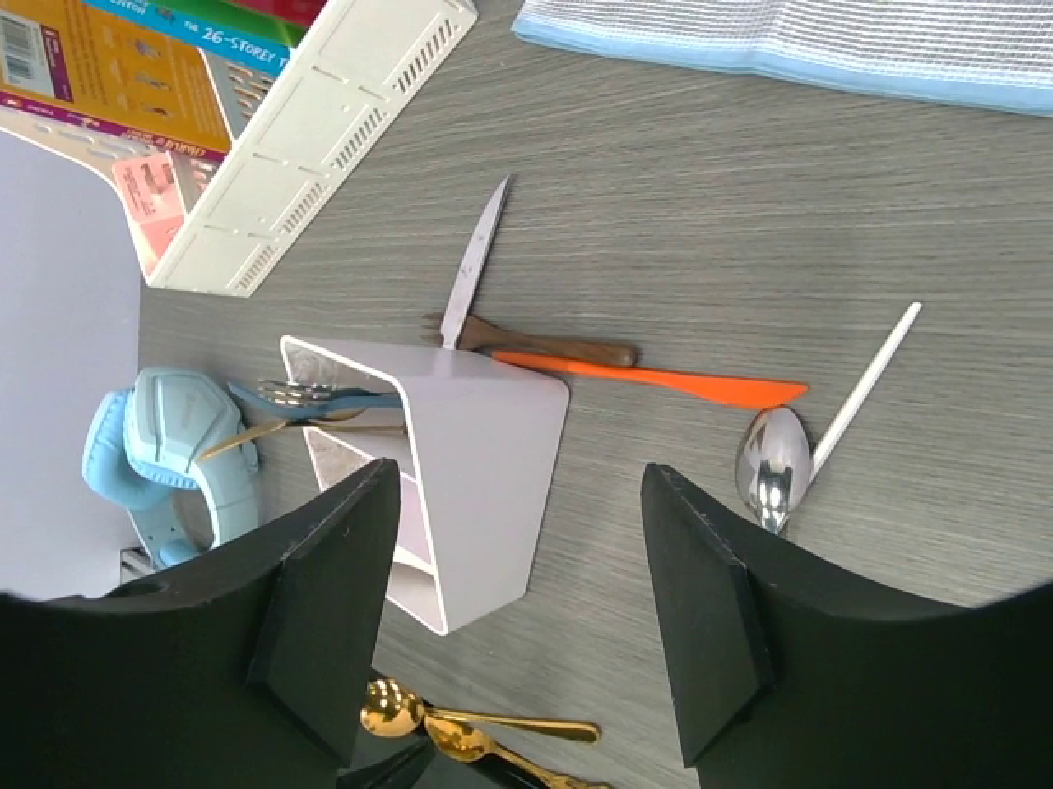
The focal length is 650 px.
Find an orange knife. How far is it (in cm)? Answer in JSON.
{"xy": [744, 393], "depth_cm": 31.7}
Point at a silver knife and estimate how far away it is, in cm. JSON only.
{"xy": [473, 262], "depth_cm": 41.7}
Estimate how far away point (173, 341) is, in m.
0.679
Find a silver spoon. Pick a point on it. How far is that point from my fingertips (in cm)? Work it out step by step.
Where the fingertips would meet: at (516, 471), depth ≈ 14.9 cm
Silver spoon: at (774, 469), depth ≈ 30.4 cm
Ahead = object depth - fingertip depth = 30.4 - 14.9 = 15.5 cm
Right of the fingertips ≈ 11.9 cm
Down from the fingertips ≈ 1.8 cm
Straight-line distance = sqrt(ahead^2 + right^2 + down^2) = sqrt(15.5^2 + 11.9^2 + 1.8^2) = 19.6 cm
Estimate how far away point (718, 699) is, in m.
0.089
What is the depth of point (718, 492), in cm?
32.7
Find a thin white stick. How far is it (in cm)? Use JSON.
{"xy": [886, 352], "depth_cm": 27.8}
